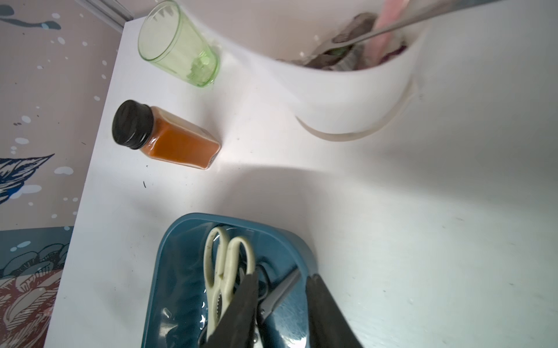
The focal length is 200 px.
Query: Which gripper-frame move puts the fingers right at the orange bottle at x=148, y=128?
Result: Approximately 12.2 centimetres to the left, 4.1 centimetres up and 11.6 centimetres forward.
